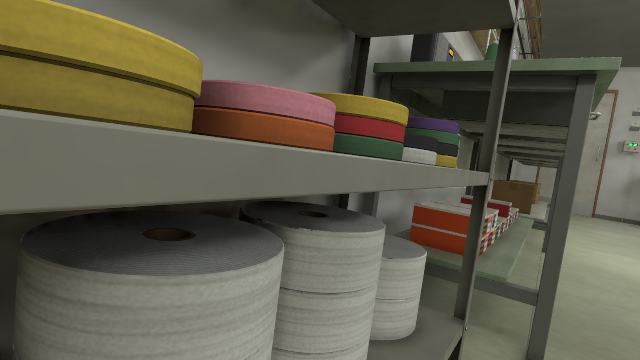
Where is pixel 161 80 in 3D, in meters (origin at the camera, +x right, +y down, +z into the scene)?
(-0.087, -0.055, 0.198)

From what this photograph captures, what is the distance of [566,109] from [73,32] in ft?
4.121

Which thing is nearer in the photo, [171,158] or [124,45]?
[171,158]

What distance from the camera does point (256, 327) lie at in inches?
13.42

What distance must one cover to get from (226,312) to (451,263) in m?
0.958

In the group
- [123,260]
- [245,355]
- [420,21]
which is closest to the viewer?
[123,260]

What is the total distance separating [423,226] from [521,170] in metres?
6.044

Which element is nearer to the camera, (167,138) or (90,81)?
(167,138)

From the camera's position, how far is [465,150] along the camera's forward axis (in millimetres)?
2662

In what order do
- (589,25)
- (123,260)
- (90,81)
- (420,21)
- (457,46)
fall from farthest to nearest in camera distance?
(589,25) > (457,46) > (420,21) > (123,260) > (90,81)

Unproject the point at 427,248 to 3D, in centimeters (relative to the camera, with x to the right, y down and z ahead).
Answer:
(37.7, 24.0, 126.7)

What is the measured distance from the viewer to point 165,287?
0.905 ft

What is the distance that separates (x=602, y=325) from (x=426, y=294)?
634 millimetres

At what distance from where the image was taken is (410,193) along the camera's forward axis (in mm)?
1761

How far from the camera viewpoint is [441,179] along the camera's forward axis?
1.646 ft

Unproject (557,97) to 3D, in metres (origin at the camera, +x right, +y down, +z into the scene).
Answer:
(0.718, -0.249, 1.091)

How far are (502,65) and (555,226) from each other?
1.495ft

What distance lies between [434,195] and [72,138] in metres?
2.159

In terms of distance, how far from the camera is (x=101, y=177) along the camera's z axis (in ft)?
0.405

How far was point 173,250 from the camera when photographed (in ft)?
1.109

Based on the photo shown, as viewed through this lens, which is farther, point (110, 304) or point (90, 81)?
point (110, 304)

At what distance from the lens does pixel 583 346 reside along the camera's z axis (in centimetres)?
113.3

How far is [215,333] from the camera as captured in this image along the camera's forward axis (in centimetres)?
30.2
